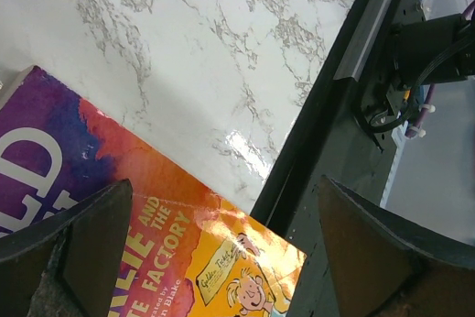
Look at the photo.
Q: lateral offset of the Roald Dahl book at pixel (205, 286) from the end effector's fingertips. In cm, please. Format: JSON Positive means right.
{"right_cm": -1.0}
How far is the Roald Dahl book at pixel (205, 286) from where the picture was taken? In cm, please. Format: JSON
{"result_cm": 18.1}
